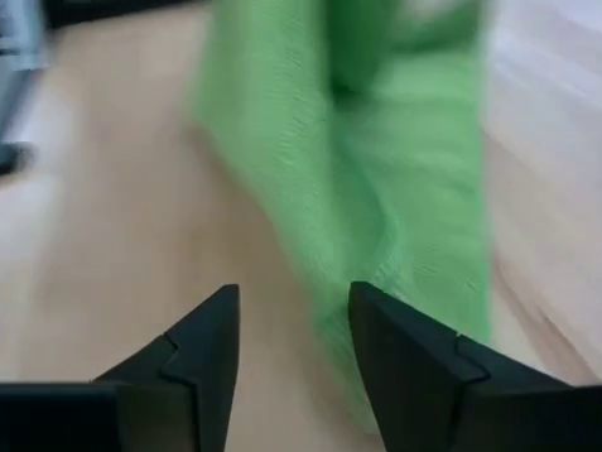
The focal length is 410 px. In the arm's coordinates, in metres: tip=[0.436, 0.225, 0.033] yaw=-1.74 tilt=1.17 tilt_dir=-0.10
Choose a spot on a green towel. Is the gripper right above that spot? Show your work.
Green towel: pixel (337, 90)
Where the gripper would land: (302, 371)
Error right in the image ~ 0.034 m
Error up in the image ~ 0.162 m
Image right, in the arm's axes = (cos(yaw), sin(yaw)) = (cos(-1.74), sin(-1.74)) = (-0.168, -0.986)
Image up, in the arm's axes = (-sin(yaw), cos(yaw)) = (0.986, -0.168)
Move = error right * image right + error up * image up = 0.034 * (-0.168, -0.986) + 0.162 * (0.986, -0.168) = (0.154, -0.061) m
Target = tip + move = (0.436, 0.225) + (0.154, -0.061) = (0.590, 0.164) m
Distance to move = sqrt(0.154**2 + (-0.061)**2) = 0.166 m
Lined up (within 0.02 m)? 0.166 >= 0.02, so no
